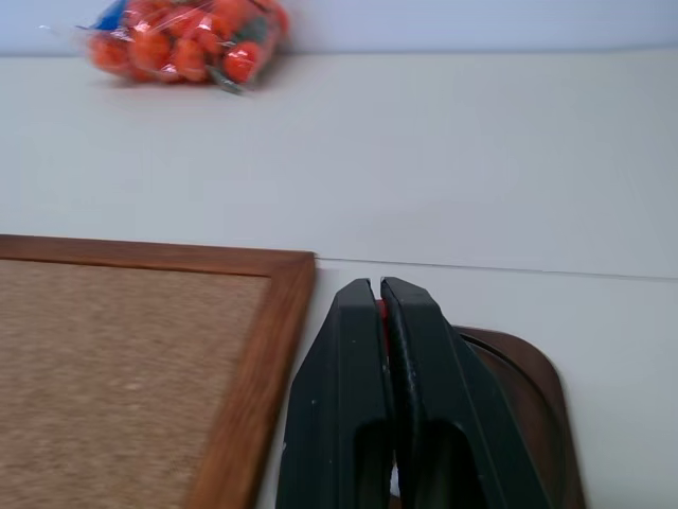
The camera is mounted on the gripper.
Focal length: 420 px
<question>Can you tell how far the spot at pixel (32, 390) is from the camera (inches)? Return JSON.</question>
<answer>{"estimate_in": 6.3}</answer>
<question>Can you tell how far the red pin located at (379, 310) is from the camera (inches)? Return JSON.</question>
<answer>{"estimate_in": 3.3}</answer>
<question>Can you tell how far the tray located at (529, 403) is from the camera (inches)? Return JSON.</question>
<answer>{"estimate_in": 5.5}</answer>
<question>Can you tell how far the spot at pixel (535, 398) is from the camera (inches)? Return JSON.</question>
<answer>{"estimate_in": 5.6}</answer>
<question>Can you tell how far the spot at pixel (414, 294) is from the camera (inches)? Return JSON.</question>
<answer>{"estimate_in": 3.3}</answer>
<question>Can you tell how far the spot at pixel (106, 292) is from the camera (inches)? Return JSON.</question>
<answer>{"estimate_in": 7.9}</answer>
